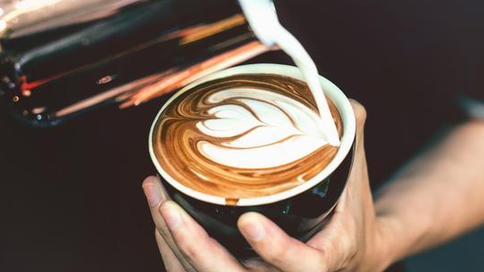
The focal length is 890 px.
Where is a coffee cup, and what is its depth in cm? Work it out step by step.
Pixel: (274, 205)
Edge pixels: (166, 187), (352, 158)
Size in the image = sqrt((352 - 166)^2 + (187 - 158)^2) = 188 px
Real size ≈ 8.4 cm
Depth = focal length * real size / size in the image = 890 * 8.4 / 188 = 39.8 cm
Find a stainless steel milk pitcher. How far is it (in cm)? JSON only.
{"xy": [121, 7], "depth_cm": 34.1}
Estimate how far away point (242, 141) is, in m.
0.43
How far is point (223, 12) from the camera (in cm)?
34.7
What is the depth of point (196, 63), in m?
0.36
